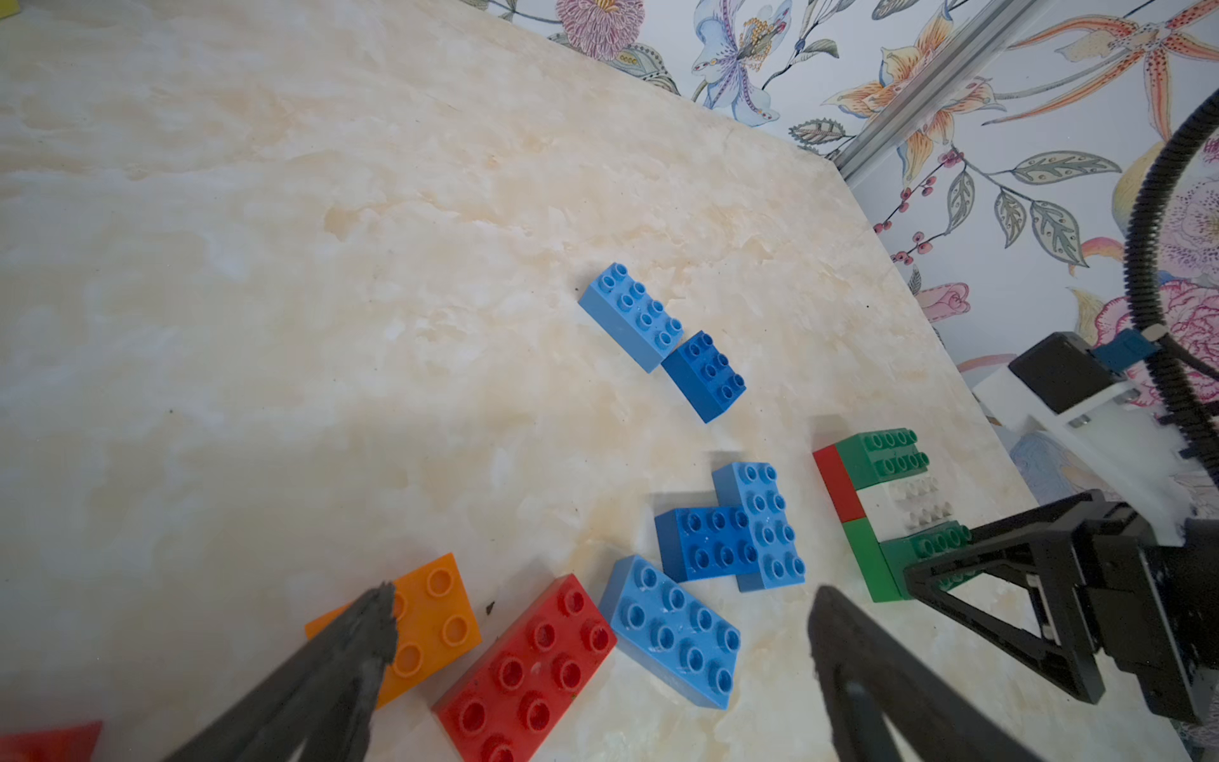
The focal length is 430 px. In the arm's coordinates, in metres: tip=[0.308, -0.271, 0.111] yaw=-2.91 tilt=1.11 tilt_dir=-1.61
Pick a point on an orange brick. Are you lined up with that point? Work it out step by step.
Orange brick: pixel (433, 625)
Going straight down, the gripper lands at: (497, 635)
Offset right in the image ≈ -0.024 m
Offset up in the image ≈ 0.003 m
Image right, in the arm's axes = (cos(yaw), sin(yaw)) = (cos(-2.91), sin(-2.91)) = (-0.973, -0.230)
Image up, in the arm's axes = (-sin(yaw), cos(yaw)) = (0.230, -0.973)
Move = offset right · image right + offset up · image up = -0.024 · (-0.973, -0.230) + 0.003 · (0.230, -0.973) = (0.024, 0.003) m
Target = tip + move = (0.308, -0.271) + (0.024, 0.003) = (0.332, -0.268) m
Length of the move = √(0.024² + 0.003²) = 0.024 m
Lined up (within 0.02 m)? 0.024 ≥ 0.02, so no
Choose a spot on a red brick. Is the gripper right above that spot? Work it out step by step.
Red brick: pixel (528, 665)
Going straight down, the gripper lands at: (497, 635)
Offset right in the image ≈ 0.010 m
Offset up in the image ≈ -0.009 m
Image right, in the arm's axes = (cos(yaw), sin(yaw)) = (cos(-2.91), sin(-2.91)) = (-0.973, -0.230)
Image up, in the arm's axes = (-sin(yaw), cos(yaw)) = (0.230, -0.973)
Move = offset right · image right + offset up · image up = 0.010 · (-0.973, -0.230) + (-0.009) · (0.230, -0.973) = (-0.012, 0.006) m
Target = tip + move = (0.308, -0.271) + (-0.012, 0.006) = (0.296, -0.265) m
Length of the move = √((-0.012)² + 0.006²) = 0.013 m
Lined up (within 0.02 m)? 0.013 < 0.02, so yes
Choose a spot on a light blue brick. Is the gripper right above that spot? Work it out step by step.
Light blue brick: pixel (673, 633)
Going straight down, the gripper lands at: (497, 635)
Offset right in the image ≈ 0.072 m
Offset up in the image ≈ 0.003 m
Image right, in the arm's axes = (cos(yaw), sin(yaw)) = (cos(-2.91), sin(-2.91)) = (-0.973, -0.230)
Image up, in the arm's axes = (-sin(yaw), cos(yaw)) = (0.230, -0.973)
Move = offset right · image right + offset up · image up = 0.072 · (-0.973, -0.230) + 0.003 · (0.230, -0.973) = (-0.069, -0.019) m
Target = tip + move = (0.308, -0.271) + (-0.069, -0.019) = (0.239, -0.290) m
Length of the move = √((-0.069)² + (-0.019)²) = 0.072 m
Lined up (within 0.02 m)? 0.072 ≥ 0.02, so no
